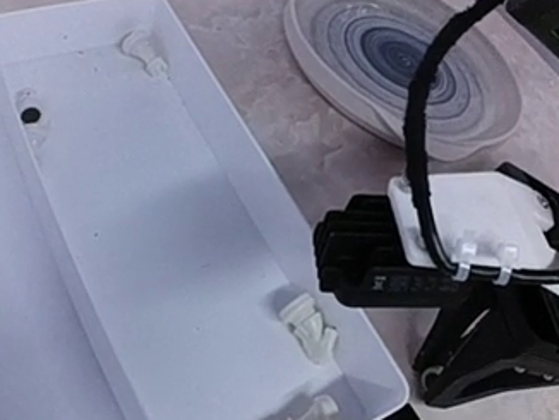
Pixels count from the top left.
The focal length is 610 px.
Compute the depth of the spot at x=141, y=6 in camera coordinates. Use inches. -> 13.3 in, roughly.
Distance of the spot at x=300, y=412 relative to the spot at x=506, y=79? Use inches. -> Around 12.6 in.
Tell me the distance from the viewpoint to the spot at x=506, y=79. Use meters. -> Close to 0.448 m.
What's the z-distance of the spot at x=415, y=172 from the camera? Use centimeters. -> Its depth is about 18.2 cm.
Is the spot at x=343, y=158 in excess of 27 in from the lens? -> No
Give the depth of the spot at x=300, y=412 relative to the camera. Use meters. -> About 0.256 m from the camera.
